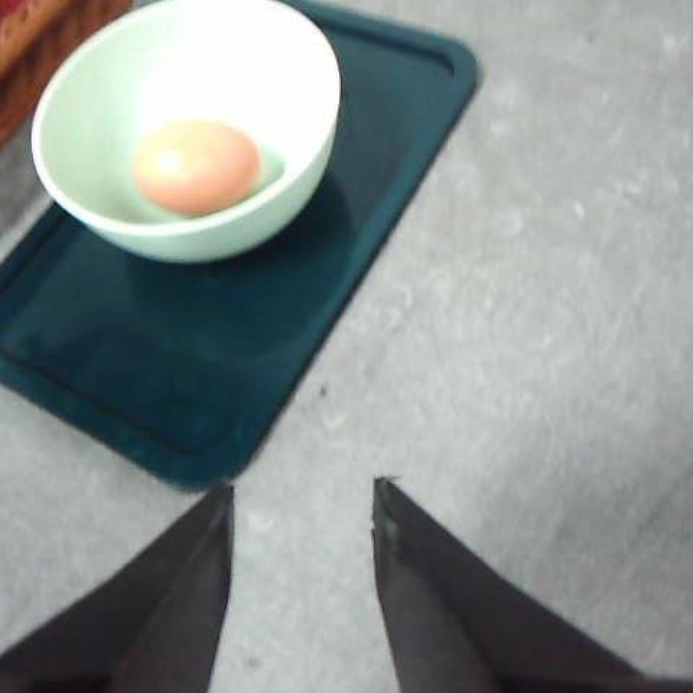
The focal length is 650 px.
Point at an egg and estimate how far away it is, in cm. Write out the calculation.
Position in the image: (194, 166)
Endpoints: (132, 167), (259, 167)
Size in the image = 259 - 132 = 127 px
Real size ≈ 5.6 cm
Depth = focal length · real size / size in the image = 650 · 5.6 / 127 = 28.7 cm
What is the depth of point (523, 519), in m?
0.246
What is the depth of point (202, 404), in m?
0.280
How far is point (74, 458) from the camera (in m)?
0.281
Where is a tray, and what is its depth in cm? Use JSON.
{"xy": [175, 361], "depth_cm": 29.1}
